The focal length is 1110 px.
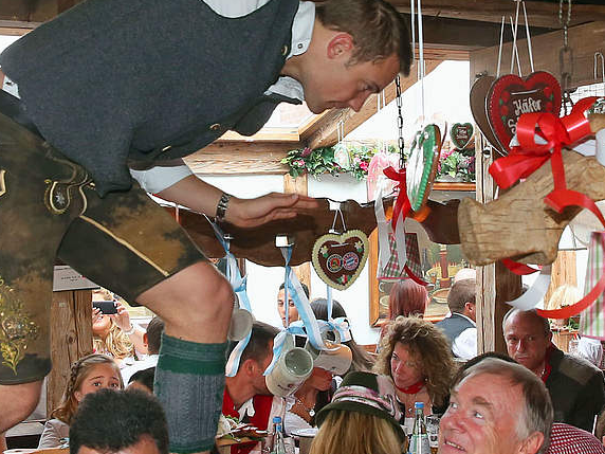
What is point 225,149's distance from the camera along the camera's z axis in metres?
9.60

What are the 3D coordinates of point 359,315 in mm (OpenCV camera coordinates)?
(563, 876, 10986)

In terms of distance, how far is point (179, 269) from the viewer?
2.10 m

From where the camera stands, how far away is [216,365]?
213 cm

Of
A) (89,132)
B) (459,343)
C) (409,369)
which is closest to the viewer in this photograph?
(89,132)

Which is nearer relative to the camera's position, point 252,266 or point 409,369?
point 409,369

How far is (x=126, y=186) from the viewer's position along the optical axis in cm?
209

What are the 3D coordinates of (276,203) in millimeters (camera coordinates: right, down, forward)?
(-65, -60, 2840)

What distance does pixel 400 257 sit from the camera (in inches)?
120

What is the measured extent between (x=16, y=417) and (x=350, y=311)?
29.5ft

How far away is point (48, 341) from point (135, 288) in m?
0.18

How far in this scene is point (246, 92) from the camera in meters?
2.06

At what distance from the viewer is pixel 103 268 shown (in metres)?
2.13

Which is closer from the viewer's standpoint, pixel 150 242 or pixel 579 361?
pixel 150 242

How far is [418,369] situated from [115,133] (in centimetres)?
319

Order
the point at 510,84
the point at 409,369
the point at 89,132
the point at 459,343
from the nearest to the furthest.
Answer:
the point at 89,132, the point at 510,84, the point at 409,369, the point at 459,343

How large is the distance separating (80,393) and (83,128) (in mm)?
2488

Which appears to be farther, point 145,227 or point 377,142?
point 377,142

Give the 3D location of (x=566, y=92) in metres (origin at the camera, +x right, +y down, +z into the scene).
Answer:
(0.64, -0.33, 2.66)

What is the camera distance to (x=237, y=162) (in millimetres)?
9698

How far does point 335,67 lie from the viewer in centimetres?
214

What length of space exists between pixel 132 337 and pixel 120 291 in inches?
282

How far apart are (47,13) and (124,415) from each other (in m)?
2.75
